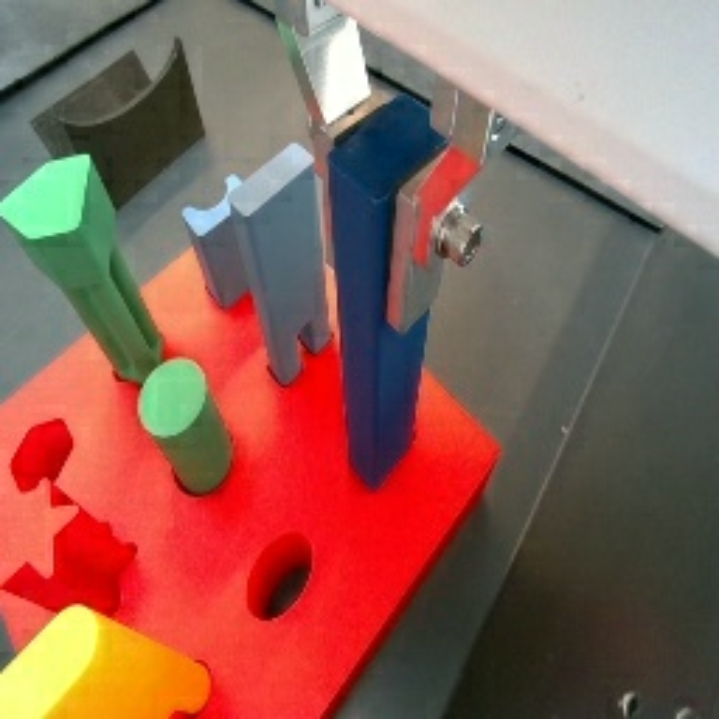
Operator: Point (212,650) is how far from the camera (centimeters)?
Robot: 20.8
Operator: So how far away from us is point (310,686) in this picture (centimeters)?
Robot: 20.0
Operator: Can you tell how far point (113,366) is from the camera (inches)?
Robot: 10.3
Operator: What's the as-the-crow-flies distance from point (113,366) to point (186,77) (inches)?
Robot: 10.3
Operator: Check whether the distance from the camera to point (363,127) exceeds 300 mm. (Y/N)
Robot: N.
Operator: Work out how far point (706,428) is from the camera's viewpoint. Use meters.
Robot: 0.179
